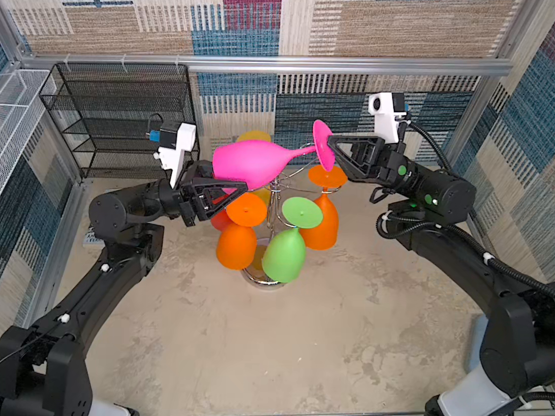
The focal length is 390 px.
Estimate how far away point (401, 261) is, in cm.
101.8
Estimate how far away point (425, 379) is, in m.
0.831
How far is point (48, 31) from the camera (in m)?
0.910
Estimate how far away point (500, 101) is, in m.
1.014
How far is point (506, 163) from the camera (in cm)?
99.3
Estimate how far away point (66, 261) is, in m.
1.032
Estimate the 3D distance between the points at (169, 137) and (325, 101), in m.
0.691
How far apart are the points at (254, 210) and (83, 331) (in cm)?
34.8
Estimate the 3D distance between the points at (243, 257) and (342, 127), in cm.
59.7
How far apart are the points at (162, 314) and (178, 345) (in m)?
0.090
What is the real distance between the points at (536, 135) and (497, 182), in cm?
17.9
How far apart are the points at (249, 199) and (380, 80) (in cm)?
58.8
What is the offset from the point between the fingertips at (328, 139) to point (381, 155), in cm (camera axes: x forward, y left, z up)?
-0.2, -8.0, -2.3
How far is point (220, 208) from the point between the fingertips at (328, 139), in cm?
19.3
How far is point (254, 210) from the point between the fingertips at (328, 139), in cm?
19.3
